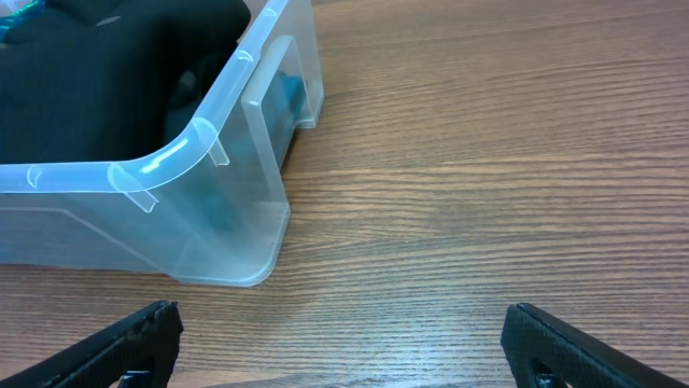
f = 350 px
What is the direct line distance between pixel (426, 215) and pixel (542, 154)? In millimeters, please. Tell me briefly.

Somewhere around 108 mm.

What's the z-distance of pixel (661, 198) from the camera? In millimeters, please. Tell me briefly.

Roughly 233 mm from the viewpoint.

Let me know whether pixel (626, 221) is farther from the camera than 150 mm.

yep

